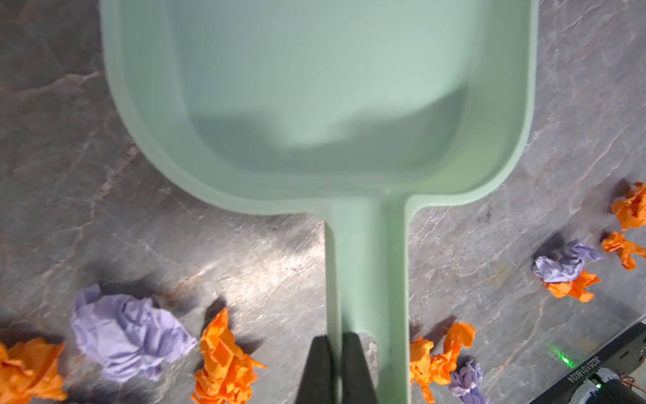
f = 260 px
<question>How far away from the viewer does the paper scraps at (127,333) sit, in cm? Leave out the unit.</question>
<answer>10.5</answer>
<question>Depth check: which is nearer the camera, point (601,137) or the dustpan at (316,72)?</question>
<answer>dustpan at (316,72)</answer>
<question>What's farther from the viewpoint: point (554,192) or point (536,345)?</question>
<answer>point (536,345)</answer>
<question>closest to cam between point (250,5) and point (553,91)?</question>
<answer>point (250,5)</answer>
